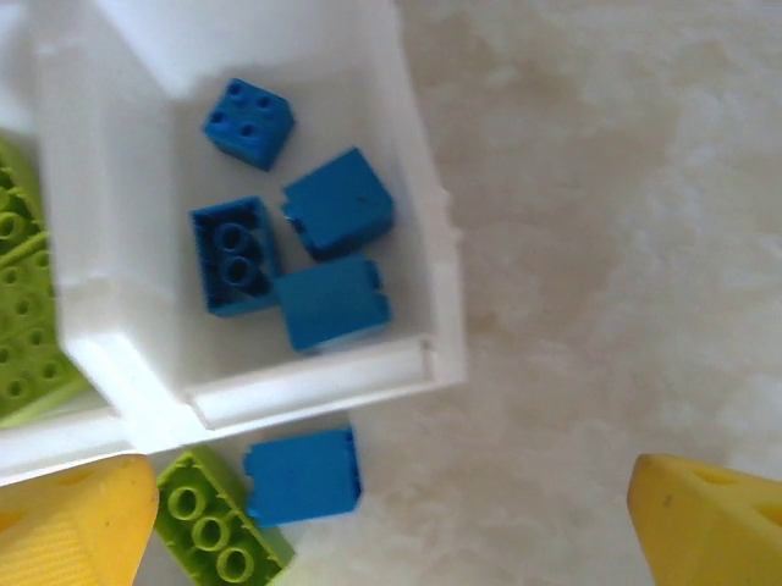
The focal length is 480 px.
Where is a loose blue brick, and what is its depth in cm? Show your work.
Location: (302, 476)
Endpoints: (294, 436), (309, 519)
Size in pixels = √((309 − 294)² + (519 − 436)²) = 84 px
Actual size ≈ 3.2 cm
Distance = focal length × actual size ÷ size in pixels = 480 × 3.2 ÷ 84 = 18.3 cm
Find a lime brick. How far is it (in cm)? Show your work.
Location: (221, 530)
Endpoints: (174, 556), (244, 503)
Size in pixels = √((244 − 174)² + (556 − 503)²) = 88 px
Actual size ≈ 3.5 cm
Distance = focal length × actual size ÷ size in pixels = 480 × 3.5 ÷ 88 = 19.1 cm
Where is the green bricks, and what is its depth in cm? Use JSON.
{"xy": [18, 318], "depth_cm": 21.1}
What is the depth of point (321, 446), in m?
0.191
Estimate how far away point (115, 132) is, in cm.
17.6
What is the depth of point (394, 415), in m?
0.223
